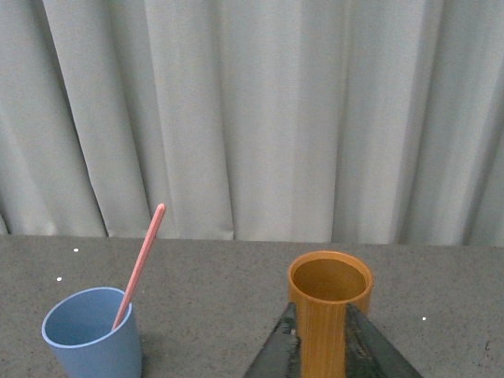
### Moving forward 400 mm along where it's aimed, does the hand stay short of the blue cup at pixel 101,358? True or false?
false

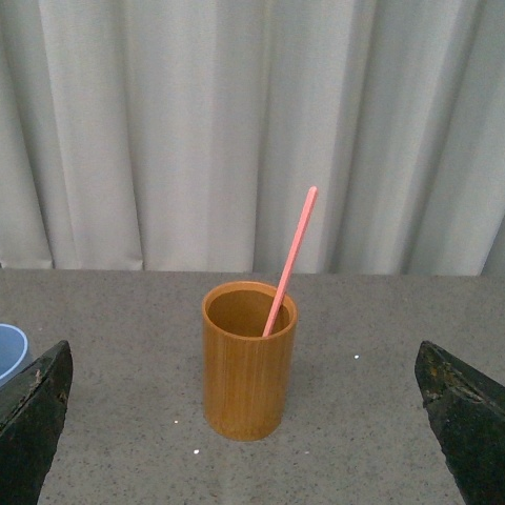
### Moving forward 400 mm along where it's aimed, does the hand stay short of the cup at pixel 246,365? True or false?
false

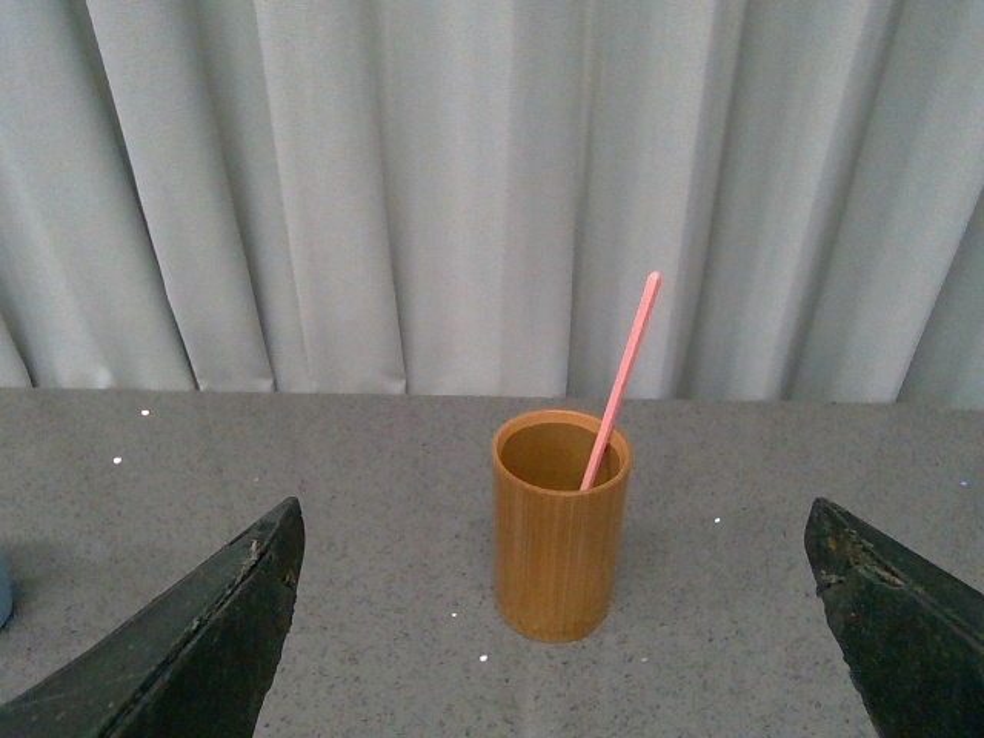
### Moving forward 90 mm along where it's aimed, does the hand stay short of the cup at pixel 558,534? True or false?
true

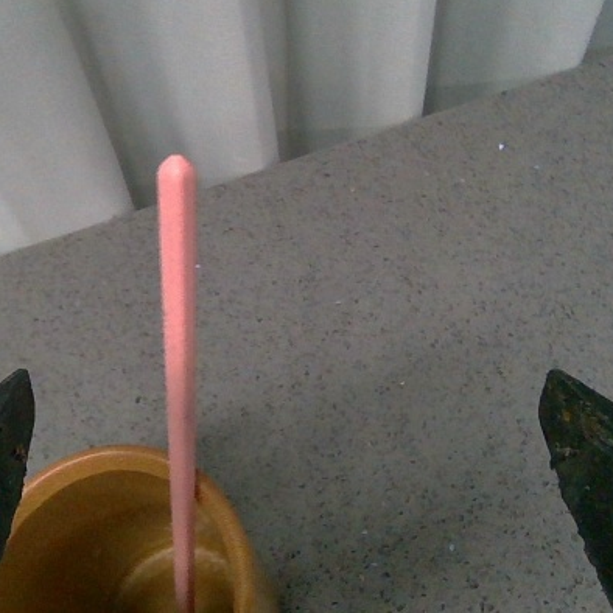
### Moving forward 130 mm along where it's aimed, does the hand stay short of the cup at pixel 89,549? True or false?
false

